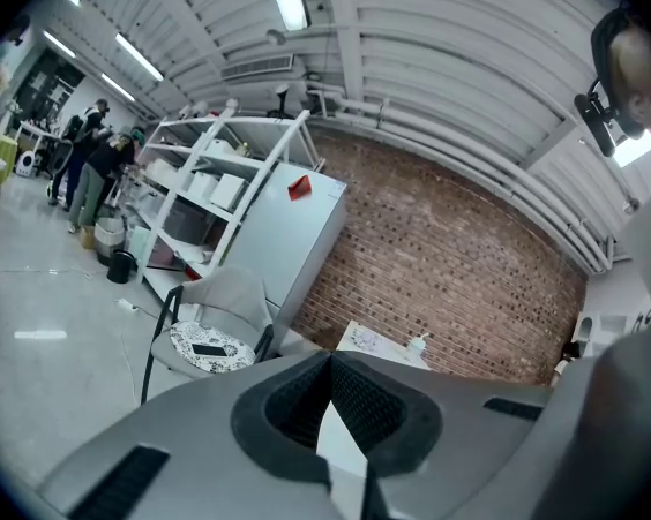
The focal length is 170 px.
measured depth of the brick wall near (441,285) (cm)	143.3
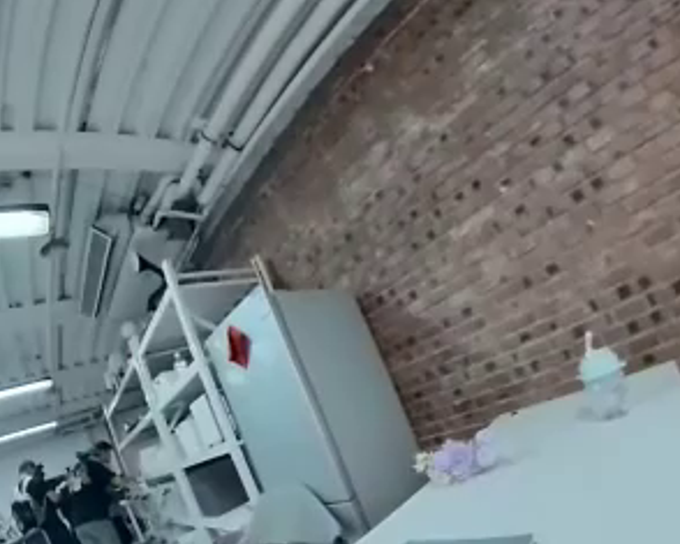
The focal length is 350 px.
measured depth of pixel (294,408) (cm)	122.4
